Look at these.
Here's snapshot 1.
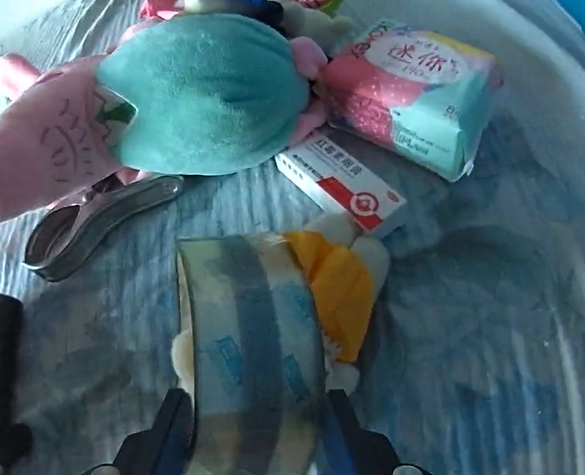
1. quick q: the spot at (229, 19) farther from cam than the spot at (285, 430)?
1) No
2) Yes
2
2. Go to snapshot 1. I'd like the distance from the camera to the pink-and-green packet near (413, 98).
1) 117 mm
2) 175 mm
2
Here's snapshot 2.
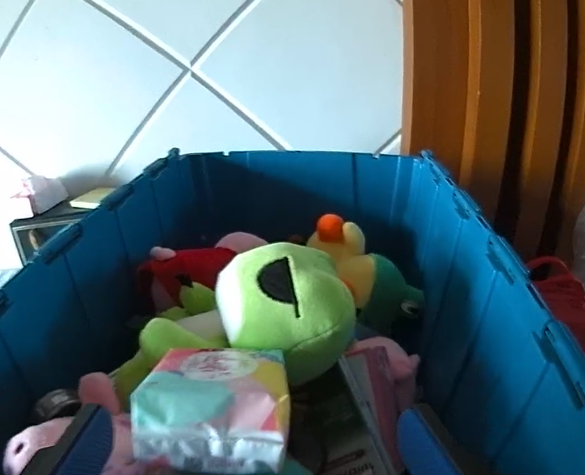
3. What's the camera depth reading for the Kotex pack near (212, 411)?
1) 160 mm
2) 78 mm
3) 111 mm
1
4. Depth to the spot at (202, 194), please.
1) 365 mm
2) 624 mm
2
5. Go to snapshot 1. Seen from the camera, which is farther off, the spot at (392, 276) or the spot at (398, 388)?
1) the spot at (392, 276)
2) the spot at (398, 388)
1
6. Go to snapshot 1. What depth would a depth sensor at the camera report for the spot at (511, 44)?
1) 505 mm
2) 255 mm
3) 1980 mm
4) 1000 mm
2
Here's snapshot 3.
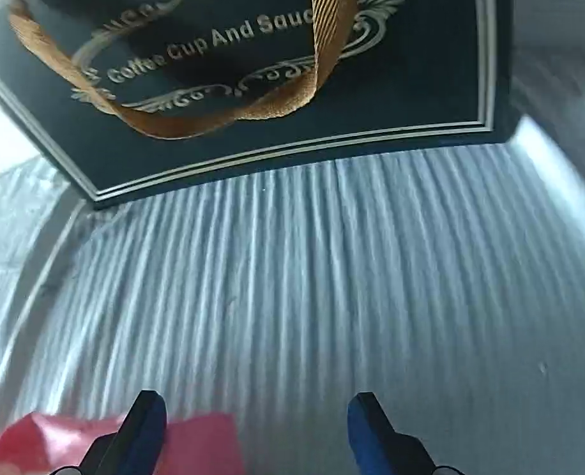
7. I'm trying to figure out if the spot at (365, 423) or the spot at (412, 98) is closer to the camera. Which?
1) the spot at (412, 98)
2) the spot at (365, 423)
2
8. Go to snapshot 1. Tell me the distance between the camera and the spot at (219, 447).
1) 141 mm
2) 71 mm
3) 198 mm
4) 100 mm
4
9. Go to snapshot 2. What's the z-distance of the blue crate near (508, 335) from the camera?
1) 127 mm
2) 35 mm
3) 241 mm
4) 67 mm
3
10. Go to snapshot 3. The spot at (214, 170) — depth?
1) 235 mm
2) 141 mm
1
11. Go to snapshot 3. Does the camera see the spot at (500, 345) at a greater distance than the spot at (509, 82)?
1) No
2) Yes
1
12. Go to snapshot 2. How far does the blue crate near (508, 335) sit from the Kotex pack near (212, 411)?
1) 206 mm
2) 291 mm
1
